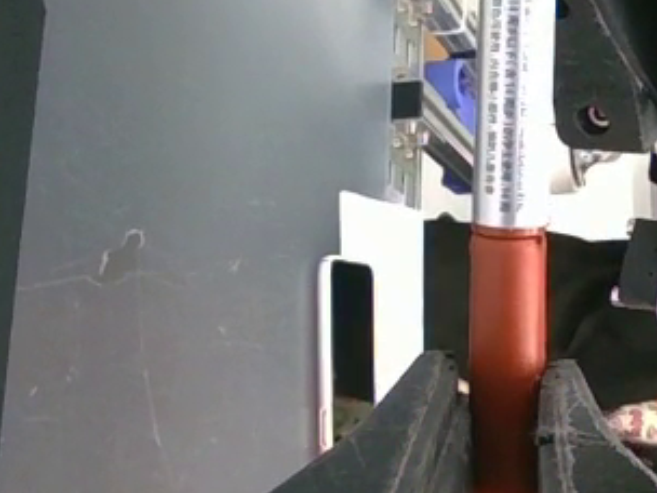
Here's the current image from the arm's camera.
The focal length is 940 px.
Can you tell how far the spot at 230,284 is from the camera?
The distance between the lens and the spot at 230,284 is 0.521 m.

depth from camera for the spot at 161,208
In camera coordinates, the spot at 161,208 has a depth of 0.468 m.

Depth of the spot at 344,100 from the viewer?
The camera sees the spot at 344,100 at a depth of 0.674 m.

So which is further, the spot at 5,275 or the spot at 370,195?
As for the spot at 5,275 and the spot at 370,195, the farther away is the spot at 370,195.

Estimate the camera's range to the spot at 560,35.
The spot at 560,35 lies at roughly 0.187 m from the camera.

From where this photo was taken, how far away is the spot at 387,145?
The camera sees the spot at 387,145 at a depth of 0.749 m.

